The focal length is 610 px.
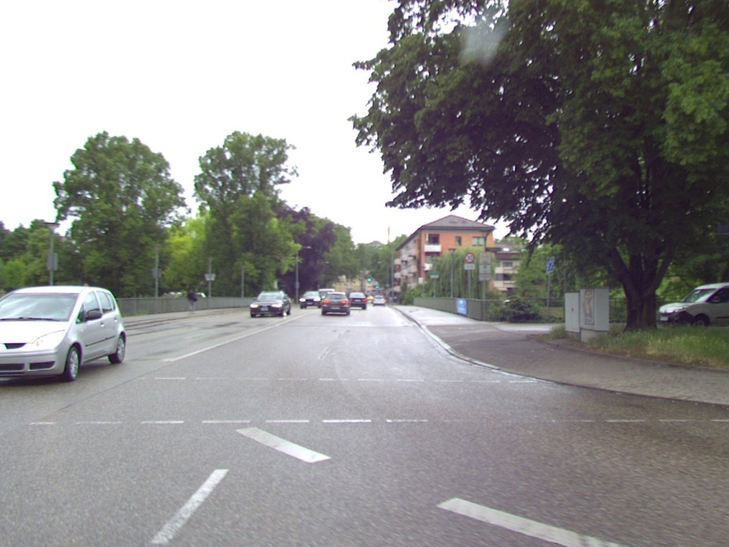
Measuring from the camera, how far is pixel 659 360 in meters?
11.9

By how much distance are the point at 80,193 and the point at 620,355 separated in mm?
72140

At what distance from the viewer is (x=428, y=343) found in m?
16.5

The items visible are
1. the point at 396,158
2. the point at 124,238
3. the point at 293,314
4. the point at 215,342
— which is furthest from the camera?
the point at 124,238

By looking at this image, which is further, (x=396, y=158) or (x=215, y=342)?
(x=396, y=158)

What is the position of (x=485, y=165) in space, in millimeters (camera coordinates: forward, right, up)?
(17870, 3579, 3105)

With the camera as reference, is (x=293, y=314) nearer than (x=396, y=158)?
No

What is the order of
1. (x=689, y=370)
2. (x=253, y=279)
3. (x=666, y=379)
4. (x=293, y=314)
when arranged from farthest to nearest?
(x=253, y=279)
(x=293, y=314)
(x=689, y=370)
(x=666, y=379)

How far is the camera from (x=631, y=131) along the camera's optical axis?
1260 centimetres

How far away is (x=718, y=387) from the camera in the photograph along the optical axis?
8.94m

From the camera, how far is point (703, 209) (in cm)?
1609

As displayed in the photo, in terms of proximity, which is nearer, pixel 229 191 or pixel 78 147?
pixel 78 147

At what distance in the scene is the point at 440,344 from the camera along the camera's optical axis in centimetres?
1683

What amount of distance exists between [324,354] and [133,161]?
70.2m

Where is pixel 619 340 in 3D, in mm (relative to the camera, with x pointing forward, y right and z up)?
(13761, 5897, -1498)

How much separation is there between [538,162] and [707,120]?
360 inches

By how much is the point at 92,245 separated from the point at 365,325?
5533 centimetres

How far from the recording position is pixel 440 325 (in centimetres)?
2404

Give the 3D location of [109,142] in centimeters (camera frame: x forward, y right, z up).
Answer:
(7432, -3048, 1526)

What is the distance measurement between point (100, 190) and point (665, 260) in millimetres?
67017

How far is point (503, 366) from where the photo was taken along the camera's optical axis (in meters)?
11.9

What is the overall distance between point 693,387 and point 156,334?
539 inches

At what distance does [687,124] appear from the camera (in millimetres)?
10403
